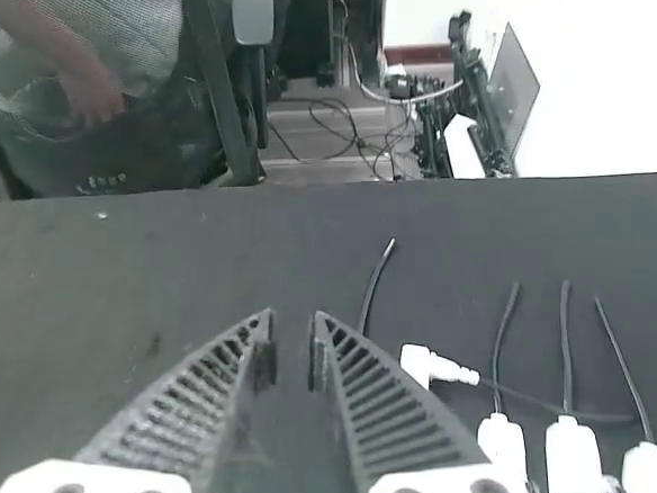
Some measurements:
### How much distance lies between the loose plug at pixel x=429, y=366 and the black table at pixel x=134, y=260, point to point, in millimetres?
277 millimetres

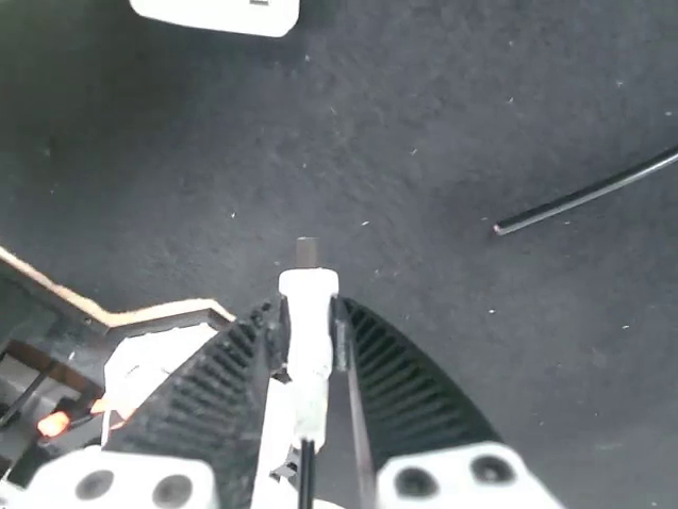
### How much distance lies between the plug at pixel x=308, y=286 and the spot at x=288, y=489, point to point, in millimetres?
197 millimetres

